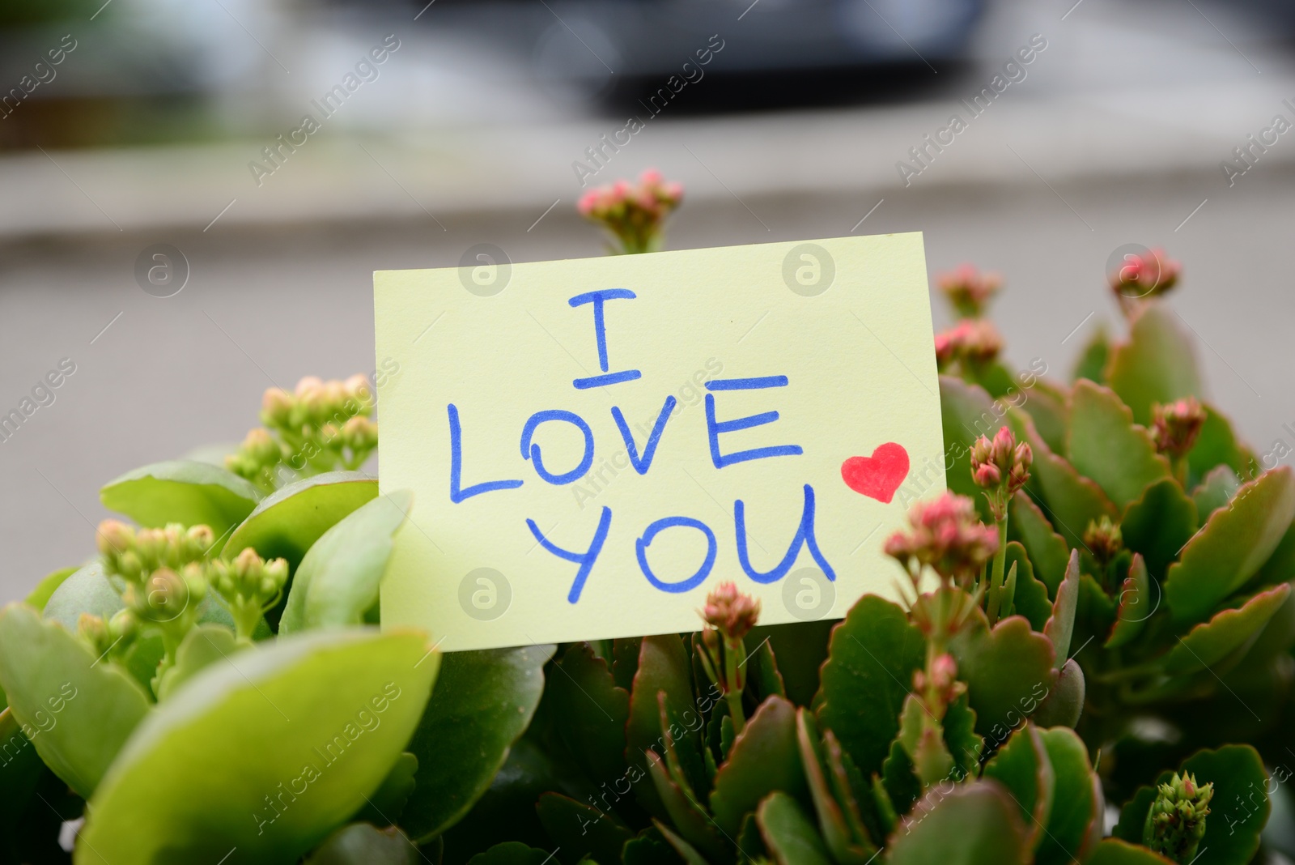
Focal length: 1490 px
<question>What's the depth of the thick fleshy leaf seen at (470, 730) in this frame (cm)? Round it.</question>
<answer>20 centimeters.</answer>
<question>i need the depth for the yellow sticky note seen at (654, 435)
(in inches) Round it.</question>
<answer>9 inches.</answer>
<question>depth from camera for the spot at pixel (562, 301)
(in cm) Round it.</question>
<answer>22 centimeters.</answer>
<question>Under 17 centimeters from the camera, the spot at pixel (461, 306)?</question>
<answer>No.</answer>
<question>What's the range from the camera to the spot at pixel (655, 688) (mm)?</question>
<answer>199 millimeters.</answer>
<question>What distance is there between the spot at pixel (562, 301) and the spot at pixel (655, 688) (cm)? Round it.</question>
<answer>6 centimeters.</answer>
